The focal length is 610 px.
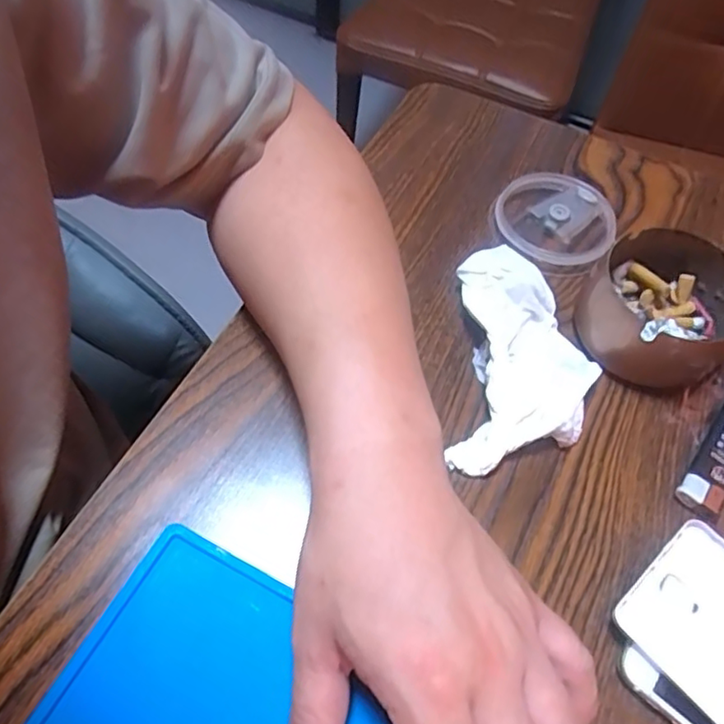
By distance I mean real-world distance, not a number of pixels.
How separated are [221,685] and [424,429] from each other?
0.141 m

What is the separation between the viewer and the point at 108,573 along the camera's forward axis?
281mm

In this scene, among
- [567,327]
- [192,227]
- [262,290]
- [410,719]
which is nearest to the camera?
[410,719]

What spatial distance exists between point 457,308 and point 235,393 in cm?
14.6

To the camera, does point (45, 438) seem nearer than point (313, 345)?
No

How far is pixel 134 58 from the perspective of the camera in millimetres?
269

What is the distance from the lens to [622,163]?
0.461 metres

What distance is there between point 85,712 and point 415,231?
1.065 feet

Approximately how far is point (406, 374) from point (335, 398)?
0.039 meters

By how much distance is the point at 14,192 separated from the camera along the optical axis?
0.255 m

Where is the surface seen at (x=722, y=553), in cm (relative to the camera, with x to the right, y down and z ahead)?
(17.4, 9.2, 29.3)

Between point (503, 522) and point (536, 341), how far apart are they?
0.113 metres

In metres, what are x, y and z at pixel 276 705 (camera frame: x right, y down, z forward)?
(-0.036, 0.146, 0.258)

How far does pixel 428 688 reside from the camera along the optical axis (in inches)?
8.15

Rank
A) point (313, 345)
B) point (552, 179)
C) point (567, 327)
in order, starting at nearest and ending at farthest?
point (313, 345) → point (567, 327) → point (552, 179)

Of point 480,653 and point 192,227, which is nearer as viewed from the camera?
point 480,653

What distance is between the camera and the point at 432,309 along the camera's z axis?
382mm

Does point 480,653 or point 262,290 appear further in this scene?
point 262,290

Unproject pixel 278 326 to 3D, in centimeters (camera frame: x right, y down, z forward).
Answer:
(-4.2, -1.8, 30.3)

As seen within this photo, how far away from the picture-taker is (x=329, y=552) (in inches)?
9.40

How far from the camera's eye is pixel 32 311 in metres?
0.288

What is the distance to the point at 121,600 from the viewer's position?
0.276 meters

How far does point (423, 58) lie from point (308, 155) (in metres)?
0.901
